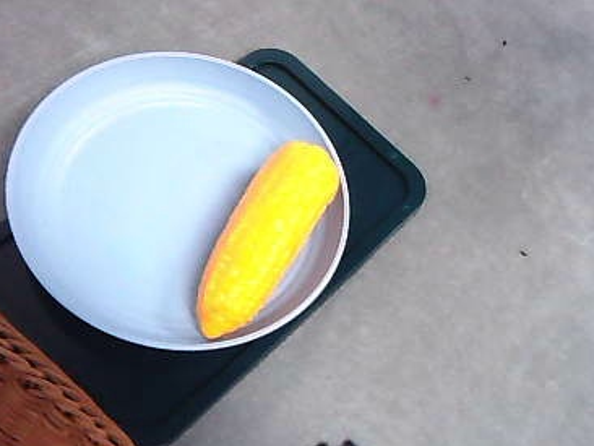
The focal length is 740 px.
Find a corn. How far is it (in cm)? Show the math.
Position in the image: (294, 187)
Opposite edges: (228, 220), (292, 259)
Size in the image = sqrt((292 - 228)^2 + (259 - 220)^2) = 75 px
Actual size: about 4.6 cm
Depth = focal length * actual size / size in the image = 740 * 4.6 / 75 = 45.4 cm
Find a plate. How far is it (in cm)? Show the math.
Position in the image: (132, 166)
Opposite edges: (7, 201), (348, 201)
Size in the image = 348 - 7 = 341 px
Actual size: about 20.2 cm
Depth = focal length * actual size / size in the image = 740 * 20.2 / 341 = 43.8 cm
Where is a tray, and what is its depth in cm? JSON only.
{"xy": [153, 390], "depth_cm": 42.3}
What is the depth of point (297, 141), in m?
0.477
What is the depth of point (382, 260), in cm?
49.7
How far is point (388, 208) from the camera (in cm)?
51.1
